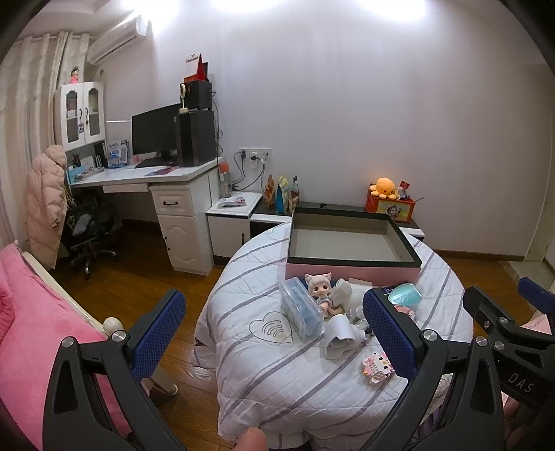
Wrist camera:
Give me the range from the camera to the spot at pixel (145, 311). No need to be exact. about 111 cm
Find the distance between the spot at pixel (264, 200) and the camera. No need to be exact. about 158 cm
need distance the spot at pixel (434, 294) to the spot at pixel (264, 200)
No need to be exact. about 134 cm
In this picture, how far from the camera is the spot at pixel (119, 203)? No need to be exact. about 201 cm
